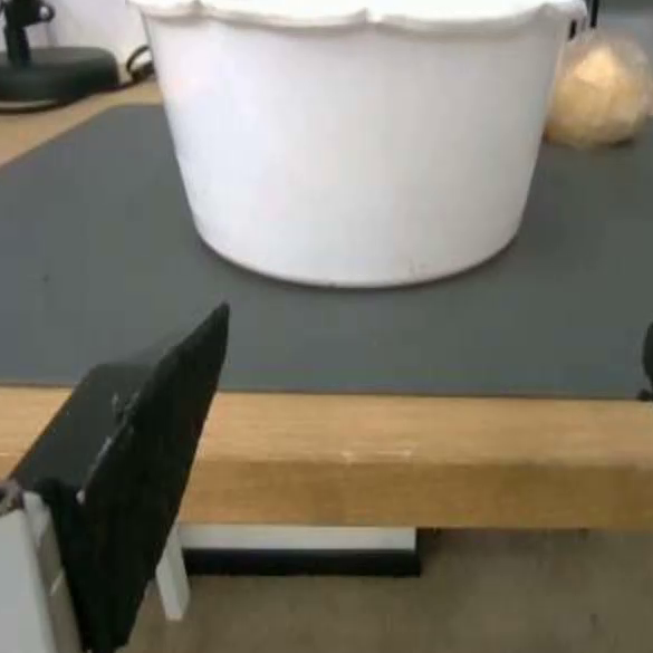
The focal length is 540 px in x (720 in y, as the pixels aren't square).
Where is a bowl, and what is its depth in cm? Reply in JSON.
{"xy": [355, 125], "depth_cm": 22.3}
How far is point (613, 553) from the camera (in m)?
1.167
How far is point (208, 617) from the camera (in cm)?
104.6
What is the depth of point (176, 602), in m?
1.045
